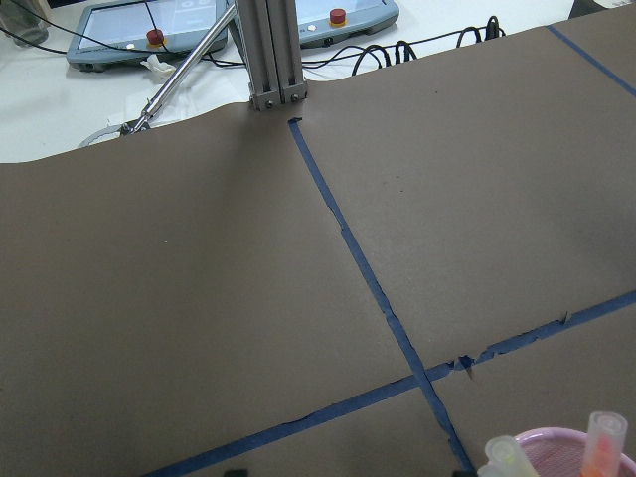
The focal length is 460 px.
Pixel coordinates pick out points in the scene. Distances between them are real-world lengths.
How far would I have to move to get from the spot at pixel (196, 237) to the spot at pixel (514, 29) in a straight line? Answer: 719 millimetres
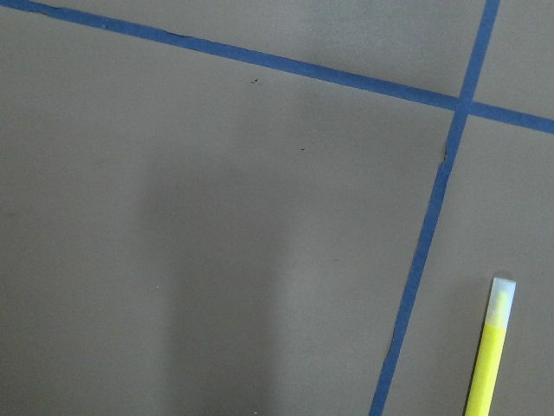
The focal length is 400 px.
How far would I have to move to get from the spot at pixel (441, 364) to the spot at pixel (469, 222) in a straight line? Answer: 115 millimetres
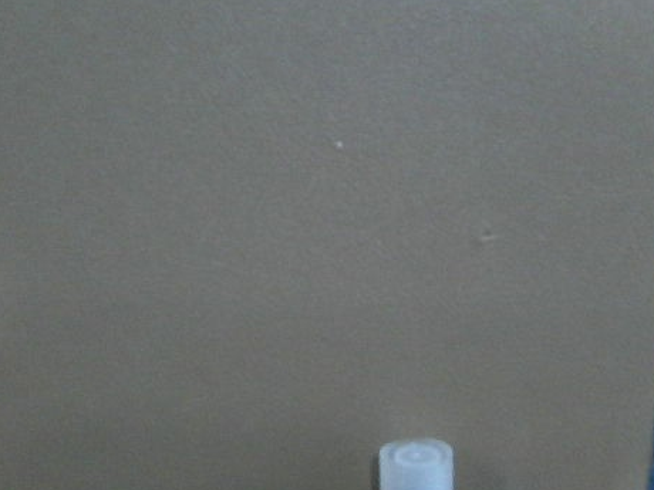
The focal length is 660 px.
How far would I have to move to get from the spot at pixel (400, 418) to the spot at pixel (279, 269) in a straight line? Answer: 43 millimetres
